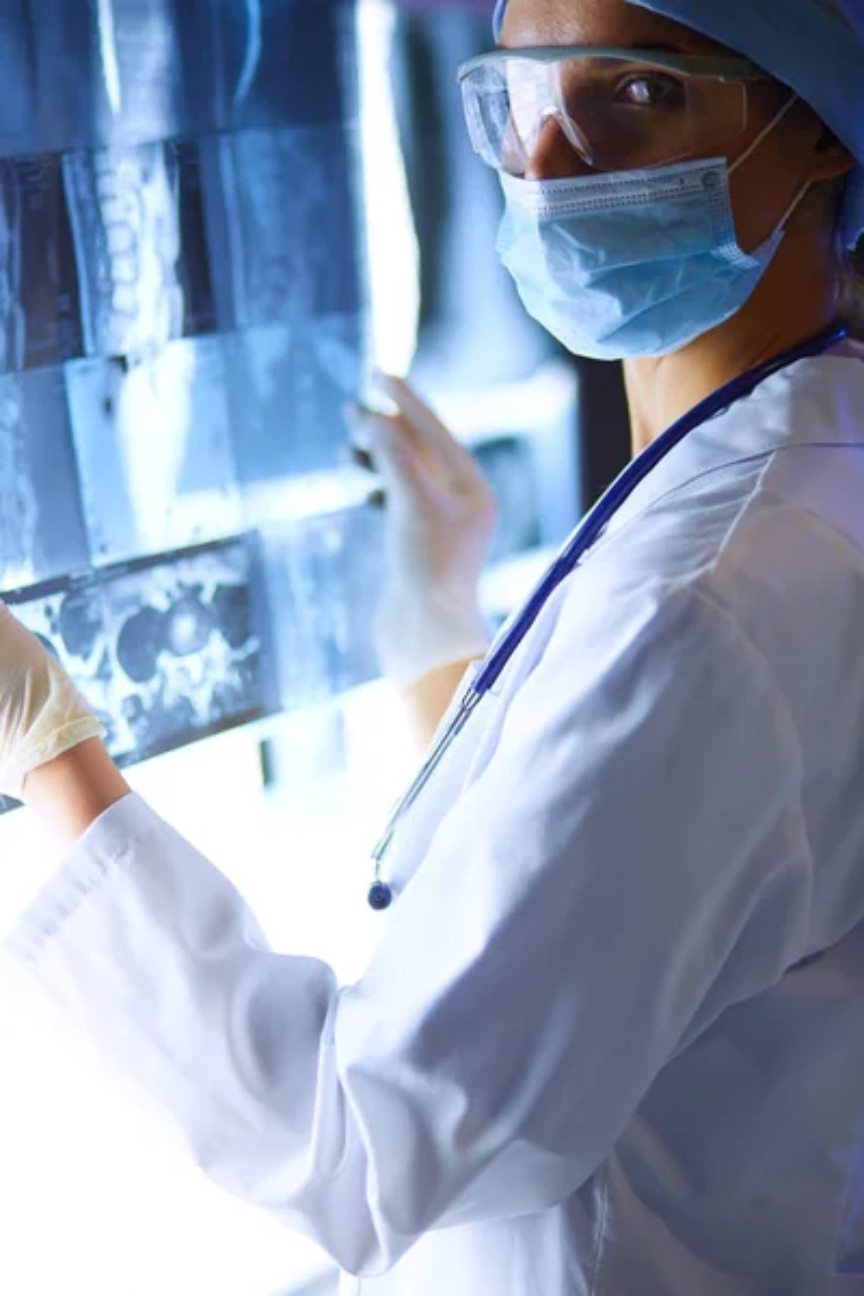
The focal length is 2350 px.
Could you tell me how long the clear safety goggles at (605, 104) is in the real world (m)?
0.154 m
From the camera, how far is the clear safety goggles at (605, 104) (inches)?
46.4 in
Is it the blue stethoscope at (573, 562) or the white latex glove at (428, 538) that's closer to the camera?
The blue stethoscope
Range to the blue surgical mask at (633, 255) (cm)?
119.5 cm
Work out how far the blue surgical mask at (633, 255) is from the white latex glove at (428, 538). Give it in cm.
43.6 cm
